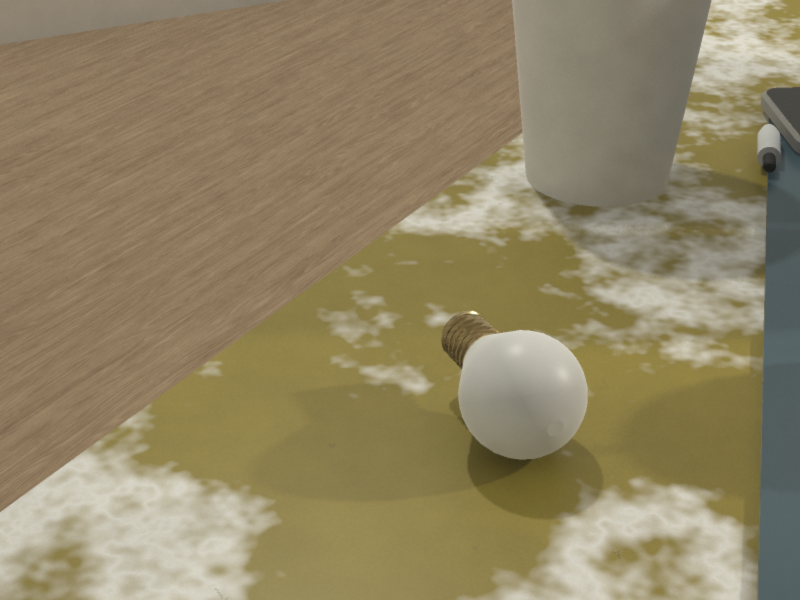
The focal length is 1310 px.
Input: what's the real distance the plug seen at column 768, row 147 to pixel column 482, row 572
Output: roughly 291mm
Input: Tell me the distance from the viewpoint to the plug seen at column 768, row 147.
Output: roughly 567mm
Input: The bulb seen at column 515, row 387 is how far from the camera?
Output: roughly 372mm
